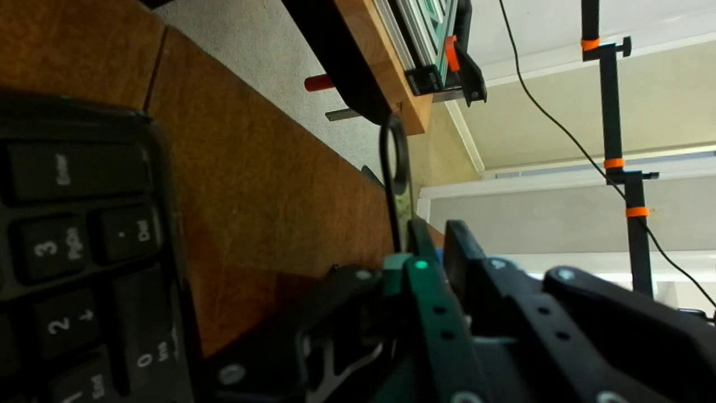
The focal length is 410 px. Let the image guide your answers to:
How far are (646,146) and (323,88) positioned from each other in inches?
119.65

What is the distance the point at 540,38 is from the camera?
241.8 cm

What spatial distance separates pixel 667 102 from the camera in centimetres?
253.0

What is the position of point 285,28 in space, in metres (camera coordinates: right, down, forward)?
(-0.270, -0.610, 1.435)

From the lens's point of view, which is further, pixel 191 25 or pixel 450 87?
pixel 191 25

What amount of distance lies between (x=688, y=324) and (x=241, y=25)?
4.472ft

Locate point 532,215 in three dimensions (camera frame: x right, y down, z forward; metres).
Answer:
(0.923, 0.068, 2.222)

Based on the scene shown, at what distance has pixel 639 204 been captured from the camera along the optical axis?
2.270ft

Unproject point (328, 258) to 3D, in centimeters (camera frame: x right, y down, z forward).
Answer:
(-2.0, 3.3, 24.4)

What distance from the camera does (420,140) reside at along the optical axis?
8.409 ft

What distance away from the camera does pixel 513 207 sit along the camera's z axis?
7.519 ft

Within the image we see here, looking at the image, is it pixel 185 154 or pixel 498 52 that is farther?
pixel 498 52

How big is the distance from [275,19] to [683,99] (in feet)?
8.186

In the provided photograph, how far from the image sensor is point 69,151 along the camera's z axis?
0.349 ft

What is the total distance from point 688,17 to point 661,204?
3.207ft

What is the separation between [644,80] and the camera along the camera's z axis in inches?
96.21

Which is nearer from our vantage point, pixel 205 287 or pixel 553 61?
pixel 205 287

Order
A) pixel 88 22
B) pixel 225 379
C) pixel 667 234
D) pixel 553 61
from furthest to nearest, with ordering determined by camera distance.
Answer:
pixel 553 61
pixel 667 234
pixel 88 22
pixel 225 379

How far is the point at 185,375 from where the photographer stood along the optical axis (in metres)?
0.136

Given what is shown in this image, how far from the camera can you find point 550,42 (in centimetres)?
242.6

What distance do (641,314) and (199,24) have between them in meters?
1.241

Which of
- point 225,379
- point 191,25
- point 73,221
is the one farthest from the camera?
point 191,25
